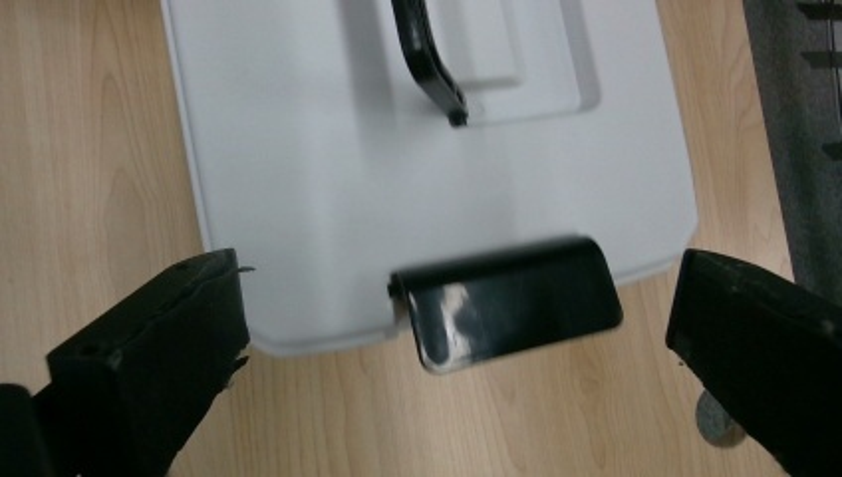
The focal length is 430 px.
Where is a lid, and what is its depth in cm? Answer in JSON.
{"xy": [328, 179], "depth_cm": 13.9}
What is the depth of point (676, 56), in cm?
33.4
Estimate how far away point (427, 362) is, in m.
0.124
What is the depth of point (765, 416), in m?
0.069
